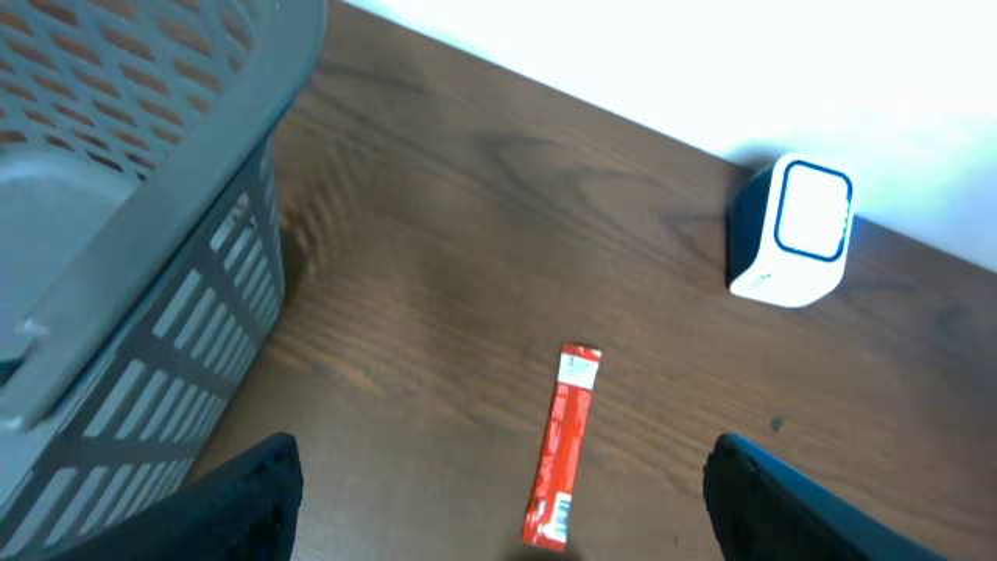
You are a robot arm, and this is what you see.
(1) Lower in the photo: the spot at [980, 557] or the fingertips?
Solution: the spot at [980, 557]
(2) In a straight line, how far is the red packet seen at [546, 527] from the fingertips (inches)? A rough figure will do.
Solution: 13
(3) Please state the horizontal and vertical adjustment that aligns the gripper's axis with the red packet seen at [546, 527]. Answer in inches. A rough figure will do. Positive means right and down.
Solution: [1, 10]
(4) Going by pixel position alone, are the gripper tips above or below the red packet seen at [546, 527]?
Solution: above
